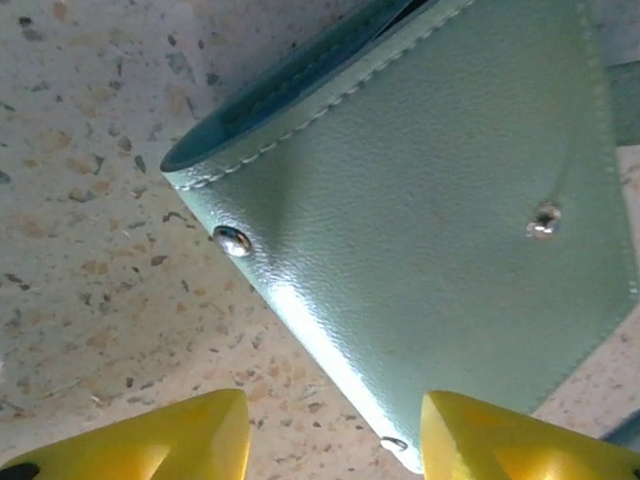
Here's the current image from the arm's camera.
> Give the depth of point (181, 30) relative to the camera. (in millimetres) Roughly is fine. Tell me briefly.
Point (181, 30) is at a depth of 82mm.
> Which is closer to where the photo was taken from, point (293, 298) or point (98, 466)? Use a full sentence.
Checking point (293, 298) against point (98, 466), the one with less depth is point (98, 466).
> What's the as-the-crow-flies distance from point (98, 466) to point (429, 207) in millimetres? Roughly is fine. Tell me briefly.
The distance separating point (98, 466) and point (429, 207) is roughly 67mm.
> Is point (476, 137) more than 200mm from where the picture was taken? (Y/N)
N
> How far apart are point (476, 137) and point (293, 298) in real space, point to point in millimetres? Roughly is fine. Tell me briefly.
Point (293, 298) lies at a distance from point (476, 137) of about 44mm.
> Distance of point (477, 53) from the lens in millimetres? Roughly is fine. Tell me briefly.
The camera sees point (477, 53) at a depth of 84mm.
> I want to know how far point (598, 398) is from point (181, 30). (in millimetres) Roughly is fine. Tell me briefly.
The distance from point (598, 398) to point (181, 30) is 192mm.
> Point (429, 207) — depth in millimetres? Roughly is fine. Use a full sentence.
From the look of it, point (429, 207) is 92mm from the camera.
